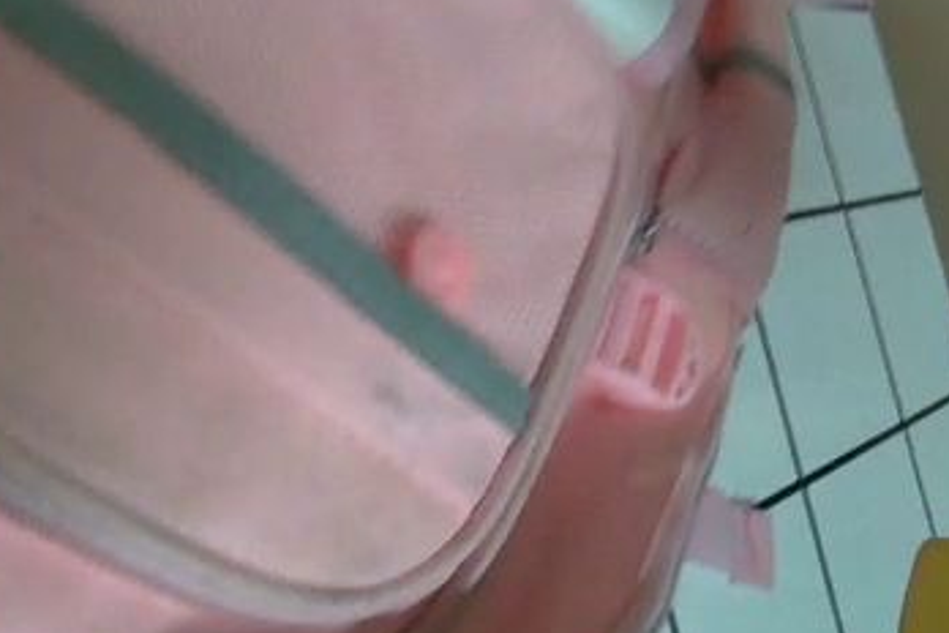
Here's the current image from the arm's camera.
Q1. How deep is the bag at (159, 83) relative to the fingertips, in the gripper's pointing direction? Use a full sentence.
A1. Only counting the approach direction, the bag at (159, 83) is forward of the fingertip plane by 9.5 cm.

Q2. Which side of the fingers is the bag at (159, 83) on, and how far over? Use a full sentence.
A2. Taken left-right from the claw, the bag at (159, 83) is located 4.0 cm to the left.

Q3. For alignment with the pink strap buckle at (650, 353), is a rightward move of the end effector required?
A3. Yes.

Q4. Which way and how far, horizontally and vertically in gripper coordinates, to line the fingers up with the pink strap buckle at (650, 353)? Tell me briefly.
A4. You'd move 6.2 cm to the right and 8.3 cm down.

